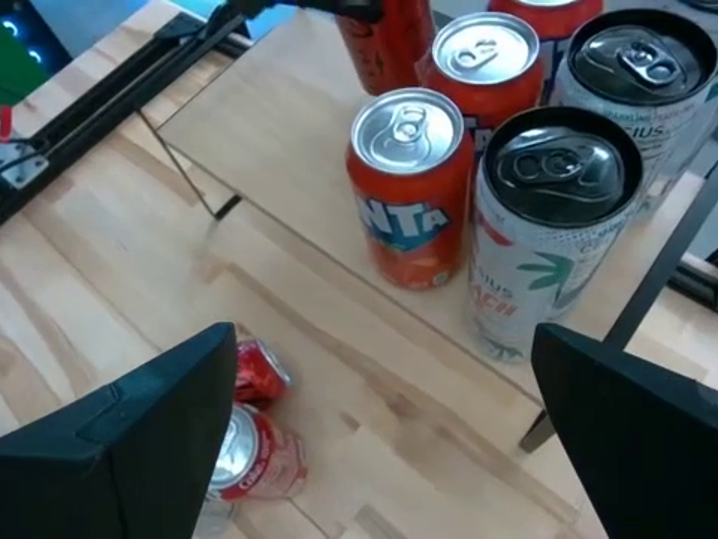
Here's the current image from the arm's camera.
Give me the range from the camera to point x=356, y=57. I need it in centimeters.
approx. 35.1 centimeters
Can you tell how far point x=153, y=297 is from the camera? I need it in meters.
approx. 0.535 meters
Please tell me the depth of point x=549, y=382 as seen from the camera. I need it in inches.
approx. 4.0 inches
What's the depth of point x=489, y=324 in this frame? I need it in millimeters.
approx. 261 millimeters
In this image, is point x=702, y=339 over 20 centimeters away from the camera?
yes
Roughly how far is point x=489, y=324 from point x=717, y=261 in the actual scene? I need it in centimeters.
approx. 32.2 centimeters
